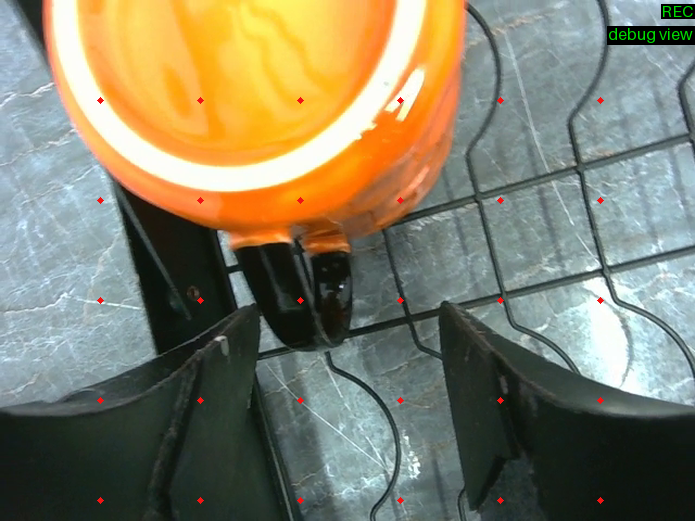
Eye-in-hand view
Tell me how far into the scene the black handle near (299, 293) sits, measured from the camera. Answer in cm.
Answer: 10 centimeters
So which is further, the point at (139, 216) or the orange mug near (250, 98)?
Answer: the point at (139, 216)
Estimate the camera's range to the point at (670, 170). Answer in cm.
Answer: 16 centimeters
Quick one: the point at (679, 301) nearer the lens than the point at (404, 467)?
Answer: yes
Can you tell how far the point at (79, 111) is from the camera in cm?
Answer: 8 centimeters
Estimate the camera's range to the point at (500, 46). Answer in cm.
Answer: 17 centimeters
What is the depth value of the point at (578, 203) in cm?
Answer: 17 centimeters
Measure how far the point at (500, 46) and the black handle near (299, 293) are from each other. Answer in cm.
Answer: 14 centimeters
